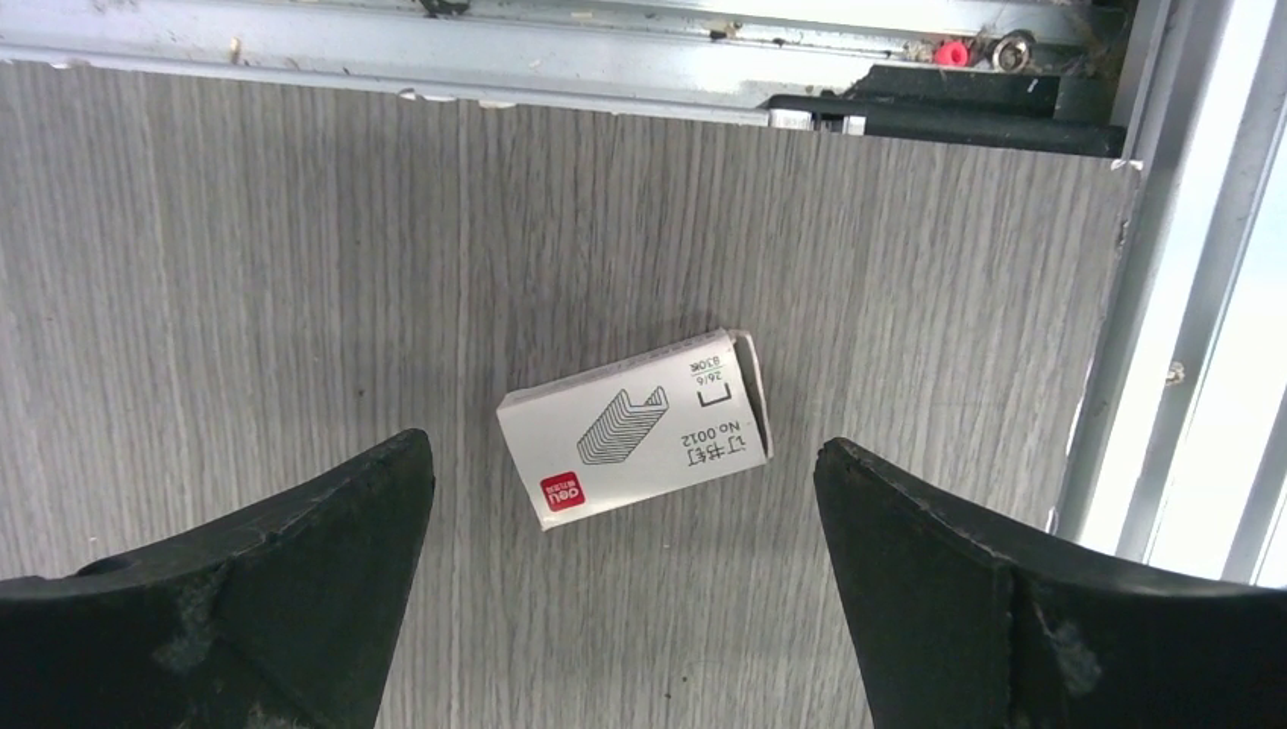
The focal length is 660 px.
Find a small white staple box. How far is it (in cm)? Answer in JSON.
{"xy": [650, 424], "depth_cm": 14.4}
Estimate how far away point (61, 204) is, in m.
0.148
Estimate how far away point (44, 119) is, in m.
0.144
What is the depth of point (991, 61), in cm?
18.9
